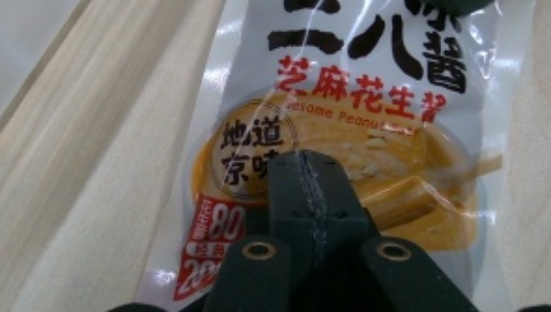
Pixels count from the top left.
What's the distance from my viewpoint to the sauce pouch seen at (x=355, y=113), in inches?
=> Roughly 3.6in.
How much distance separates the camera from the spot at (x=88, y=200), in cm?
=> That's 10.9cm.
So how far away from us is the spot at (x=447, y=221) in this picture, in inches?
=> The camera is 3.6in from the spot at (x=447, y=221).
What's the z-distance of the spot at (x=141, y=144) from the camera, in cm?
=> Its depth is about 11.5cm.
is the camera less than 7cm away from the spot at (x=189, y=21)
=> no
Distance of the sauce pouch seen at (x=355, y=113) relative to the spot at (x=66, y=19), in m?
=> Just about 0.091m.
